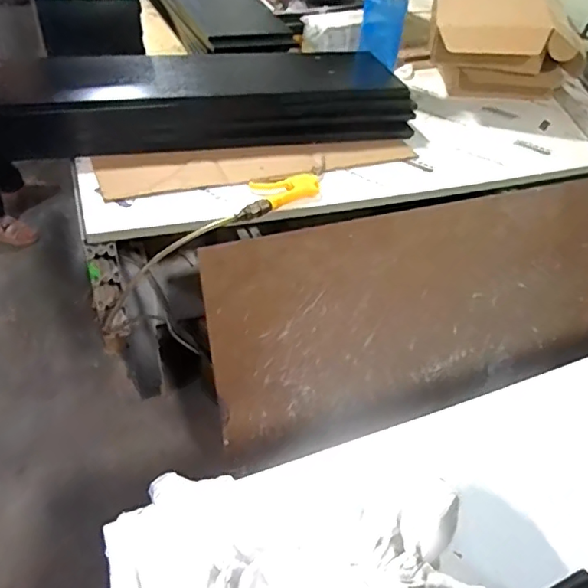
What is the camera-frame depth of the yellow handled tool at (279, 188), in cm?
99.6
